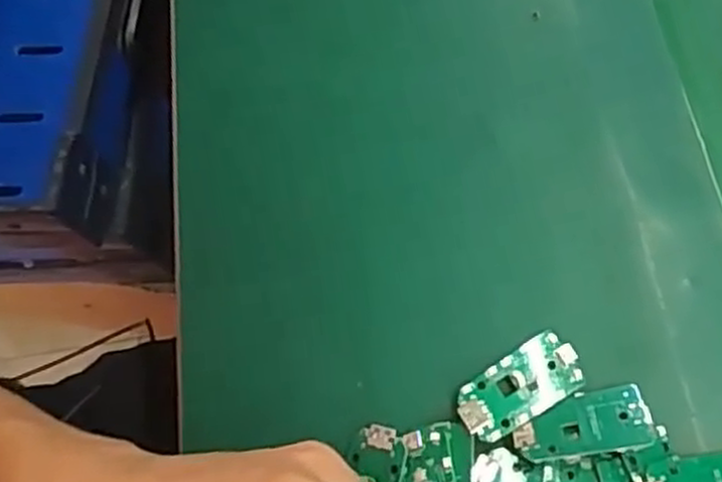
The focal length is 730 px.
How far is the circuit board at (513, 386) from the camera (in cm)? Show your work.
Opposite edges: (463, 423), (575, 351)
Physical size ~ 6.5 cm
Apparent size = sqrt((575 - 463)**2 + (423 - 351)**2) = 133 px
Distance = focal length * physical size / apparent size = 730 * 6.5 / 133 = 35.7 cm
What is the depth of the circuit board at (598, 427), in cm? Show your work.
Opposite edges: (512, 441), (650, 413)
Physical size ~ 6.7 cm
Apparent size = sqrt((650 - 512)**2 + (441 - 413)**2) = 141 px
Distance = focal length * physical size / apparent size = 730 * 6.7 / 141 = 34.7 cm
